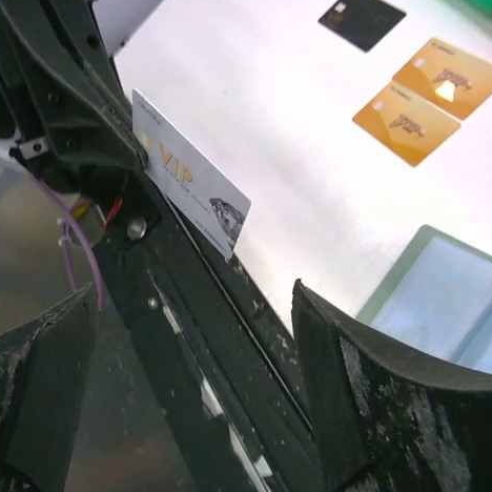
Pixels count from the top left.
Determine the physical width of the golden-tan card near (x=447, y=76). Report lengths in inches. 2.2 inches
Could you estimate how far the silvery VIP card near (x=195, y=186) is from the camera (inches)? 8.0 inches
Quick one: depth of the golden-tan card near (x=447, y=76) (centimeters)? 37.8 centimeters
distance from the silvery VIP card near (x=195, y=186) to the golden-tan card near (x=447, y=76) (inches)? 12.3 inches
